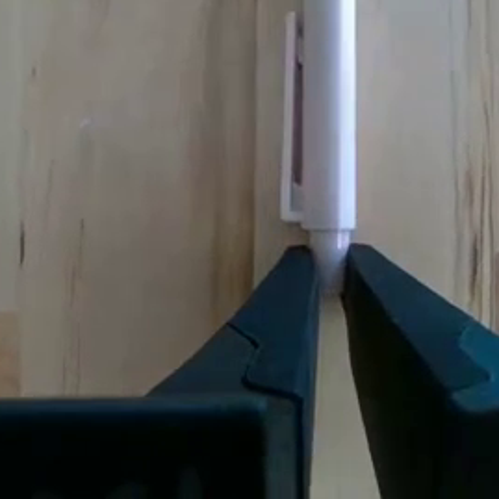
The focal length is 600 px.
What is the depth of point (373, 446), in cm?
8.6
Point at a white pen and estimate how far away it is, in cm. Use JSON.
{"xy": [319, 39], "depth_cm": 10.6}
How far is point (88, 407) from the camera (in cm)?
3.5
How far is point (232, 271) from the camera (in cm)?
10.8
